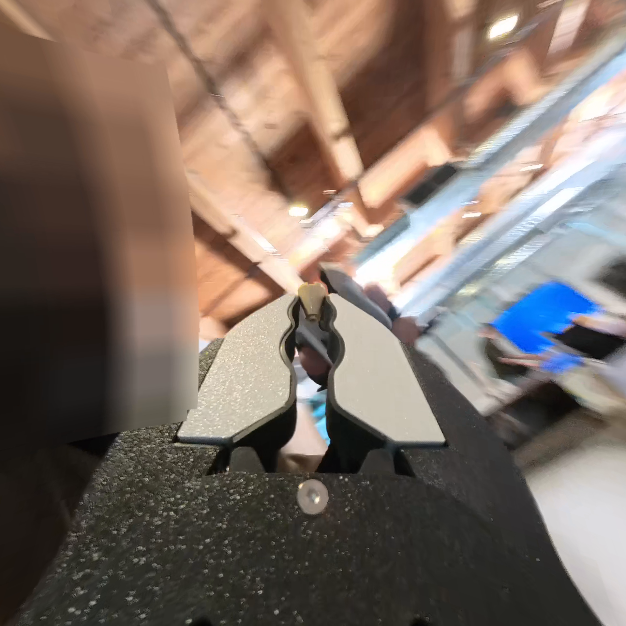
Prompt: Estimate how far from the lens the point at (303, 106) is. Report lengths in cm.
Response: It's 231.7 cm away.

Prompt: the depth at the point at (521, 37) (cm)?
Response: Estimated at 225.8 cm.

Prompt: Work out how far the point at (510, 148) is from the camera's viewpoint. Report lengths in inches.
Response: I'd say 112.7 in.

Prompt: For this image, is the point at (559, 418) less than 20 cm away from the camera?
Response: no

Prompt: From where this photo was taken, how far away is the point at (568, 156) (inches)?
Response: It's 175.1 in away.

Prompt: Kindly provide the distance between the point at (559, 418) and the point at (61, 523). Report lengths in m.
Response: Roughly 0.667 m.

